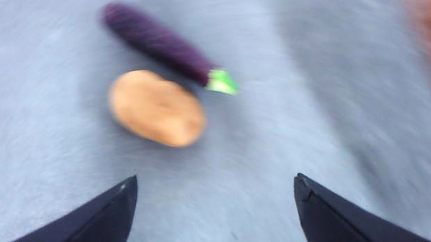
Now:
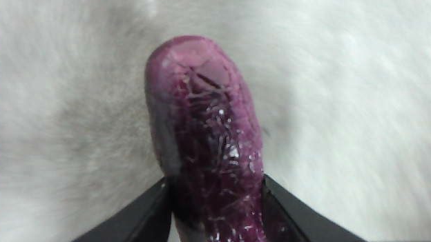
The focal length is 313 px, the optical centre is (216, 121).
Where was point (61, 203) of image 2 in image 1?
[117, 74]
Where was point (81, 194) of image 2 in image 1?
[123, 69]
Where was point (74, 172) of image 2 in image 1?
[119, 62]
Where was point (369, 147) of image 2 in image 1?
[248, 31]
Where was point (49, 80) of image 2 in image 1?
[101, 34]
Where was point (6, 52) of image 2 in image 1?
[84, 28]
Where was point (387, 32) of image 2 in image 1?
out of view
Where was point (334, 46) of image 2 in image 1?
out of view
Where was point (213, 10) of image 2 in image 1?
out of view
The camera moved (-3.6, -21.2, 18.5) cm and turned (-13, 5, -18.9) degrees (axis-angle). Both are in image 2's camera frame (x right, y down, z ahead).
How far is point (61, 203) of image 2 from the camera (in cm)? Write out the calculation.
Match in image 1: (117, 74)
Lens distortion: small
Corrected for the turn = (117, 74) rotated by (13, -5, 18.9) degrees = (113, -43)
Parallax in y = -43 - 203 = -246 px
Pixels from centre = -43 - 121 = -164 px
Depth = (focal length × move down - pixels from centre × move ahead) / parallax = (313 × (-21.2) - (-164) × 18.5) / (-246) = (-6635.6 - (-3034)) / (-246) = -3601.6 / (-246) = 14.6 cm
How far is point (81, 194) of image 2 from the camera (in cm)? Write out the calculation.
Match in image 1: (123, 69)
Lens distortion: small
Corrected for the turn = (123, 69) rotated by (13, -5, 18.9) degrees = (121, -46)
Parallax in y = -46 - 194 = -240 px
Pixels from centre = -46 - 121 = -167 px
Depth = (focal length × move down - pixels from centre × move ahead) / parallax = (313 × (-21.2) - (-167) × 18.5) / (-240) = (-6635.6 - (-3089.5)) / (-240) = -3546.1 / (-240) = 14.8 cm
